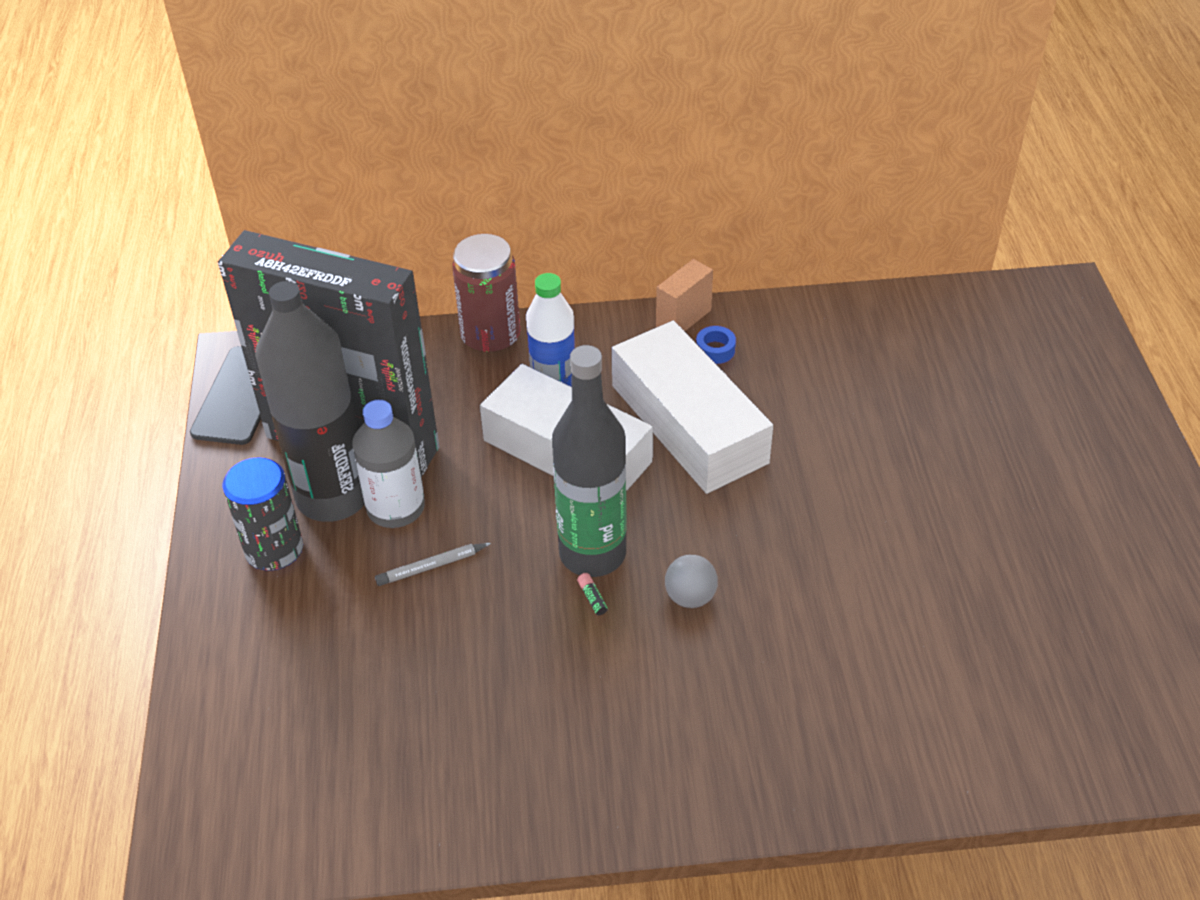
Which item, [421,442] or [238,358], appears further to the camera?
[238,358]

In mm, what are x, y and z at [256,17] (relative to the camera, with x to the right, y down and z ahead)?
(-456, -574, 1900)

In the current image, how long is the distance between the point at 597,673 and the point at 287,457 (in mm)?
417

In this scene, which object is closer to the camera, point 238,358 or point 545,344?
point 545,344

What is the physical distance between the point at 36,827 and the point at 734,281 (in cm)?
137.1

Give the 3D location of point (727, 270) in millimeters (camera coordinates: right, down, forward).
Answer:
(206, -290, 2308)

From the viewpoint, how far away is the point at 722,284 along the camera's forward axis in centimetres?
232.9

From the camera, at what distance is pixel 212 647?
1524 millimetres

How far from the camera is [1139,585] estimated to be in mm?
1557

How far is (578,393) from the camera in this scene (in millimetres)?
1401

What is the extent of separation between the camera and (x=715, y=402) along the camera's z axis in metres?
1.662

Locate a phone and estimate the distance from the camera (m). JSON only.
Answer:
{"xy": [229, 405], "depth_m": 1.756}

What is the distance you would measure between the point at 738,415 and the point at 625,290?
2.346 feet

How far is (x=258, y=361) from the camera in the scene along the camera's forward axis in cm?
148.2

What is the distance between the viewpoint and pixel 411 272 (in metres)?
1.507

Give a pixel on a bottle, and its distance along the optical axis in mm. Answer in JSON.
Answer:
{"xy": [310, 406], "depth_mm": 1501}

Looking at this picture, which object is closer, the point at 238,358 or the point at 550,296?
the point at 550,296

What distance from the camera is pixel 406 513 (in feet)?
5.314

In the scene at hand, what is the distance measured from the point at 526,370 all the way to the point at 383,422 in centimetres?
23.9
